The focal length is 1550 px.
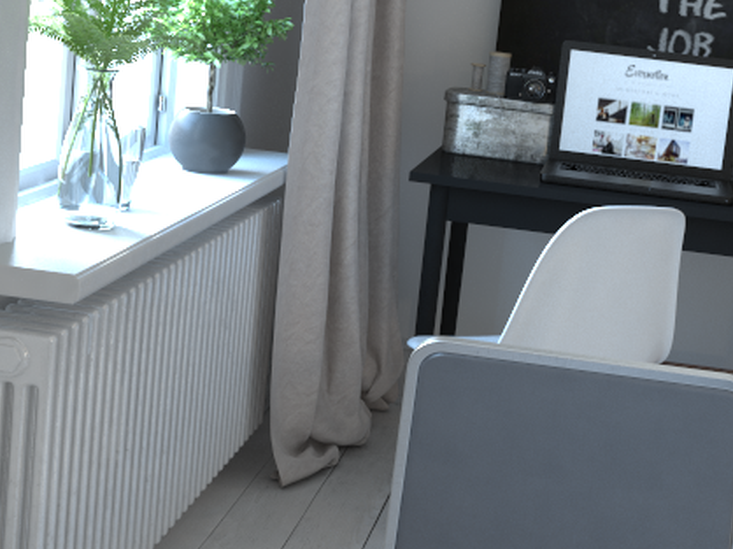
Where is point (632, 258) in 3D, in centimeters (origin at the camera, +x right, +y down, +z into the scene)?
(51, -3, 294)

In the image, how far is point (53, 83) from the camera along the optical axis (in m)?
2.85

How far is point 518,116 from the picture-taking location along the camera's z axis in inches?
150

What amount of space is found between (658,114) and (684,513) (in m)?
2.00

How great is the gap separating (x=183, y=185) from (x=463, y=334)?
1.47m

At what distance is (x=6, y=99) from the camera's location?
7.53ft

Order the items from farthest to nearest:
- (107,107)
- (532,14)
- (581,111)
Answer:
(532,14), (581,111), (107,107)

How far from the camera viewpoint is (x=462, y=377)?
1.87 metres

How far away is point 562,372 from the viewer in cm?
184

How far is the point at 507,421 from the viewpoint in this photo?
188 centimetres

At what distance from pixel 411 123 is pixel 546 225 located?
85cm

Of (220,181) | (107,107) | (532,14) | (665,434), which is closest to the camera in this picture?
(665,434)

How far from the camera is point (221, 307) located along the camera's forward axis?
322cm

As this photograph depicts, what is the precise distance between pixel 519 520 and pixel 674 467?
207 millimetres

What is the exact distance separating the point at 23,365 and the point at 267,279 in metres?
1.33

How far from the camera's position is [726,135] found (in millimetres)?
3717

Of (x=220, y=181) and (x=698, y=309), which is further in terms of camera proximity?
(x=698, y=309)

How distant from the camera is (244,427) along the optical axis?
3.54 metres

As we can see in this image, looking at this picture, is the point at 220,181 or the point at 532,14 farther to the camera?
the point at 532,14

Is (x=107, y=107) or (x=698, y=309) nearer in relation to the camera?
(x=107, y=107)

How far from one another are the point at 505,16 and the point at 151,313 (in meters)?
1.71

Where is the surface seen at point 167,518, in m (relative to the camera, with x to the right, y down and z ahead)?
(-0.37, 0.46, 3.00)

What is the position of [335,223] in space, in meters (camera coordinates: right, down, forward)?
(-0.07, -0.12, 3.62)
